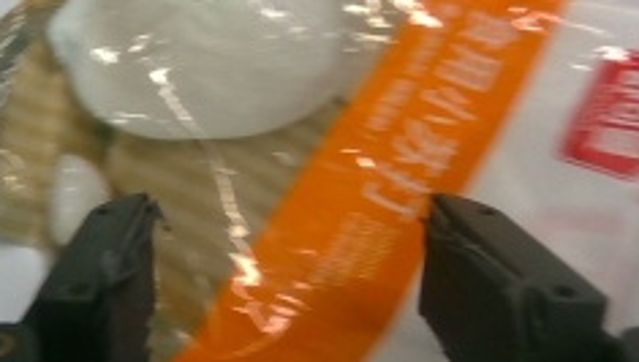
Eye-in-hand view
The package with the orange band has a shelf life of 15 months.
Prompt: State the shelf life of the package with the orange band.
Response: 15 months

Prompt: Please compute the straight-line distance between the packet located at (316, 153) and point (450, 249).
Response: The distance of the packet located at (316, 153) from point (450, 249) is about 2.5 in.

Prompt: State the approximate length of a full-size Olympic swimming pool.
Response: 50 metres

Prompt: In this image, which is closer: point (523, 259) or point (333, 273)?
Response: Between point (523, 259) and point (333, 273), the one more in the foreground is point (523, 259).

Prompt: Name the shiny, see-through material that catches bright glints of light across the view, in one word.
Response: Plastic

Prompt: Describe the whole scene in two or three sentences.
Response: A shiny, clear plastic package with a slanted orange band and pale printed writing fills much of the view. Whitish rounded shapes lie over a tan, striped area on the left, and a red patch with white markings is at the right. Two dark gripper fingers reach in from the bottom corners, and the picture is rather blurry.

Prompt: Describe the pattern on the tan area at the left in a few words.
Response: Slanted, blurry stripes

